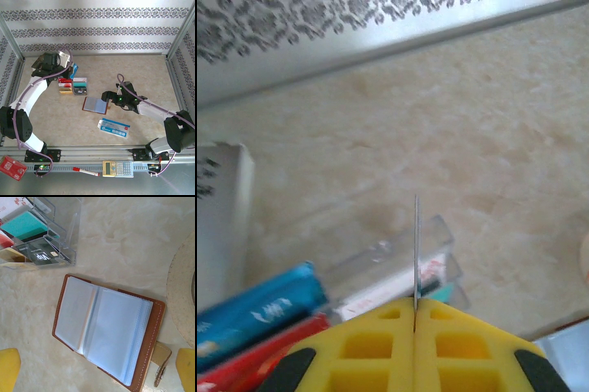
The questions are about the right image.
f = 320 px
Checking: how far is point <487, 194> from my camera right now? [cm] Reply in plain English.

Somewhere near 37.8 centimeters.

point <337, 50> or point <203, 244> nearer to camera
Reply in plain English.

The nearer one is point <203, 244>.

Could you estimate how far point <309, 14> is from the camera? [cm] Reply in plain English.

38.4 centimeters or so.

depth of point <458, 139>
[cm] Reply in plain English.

41.0 centimeters.

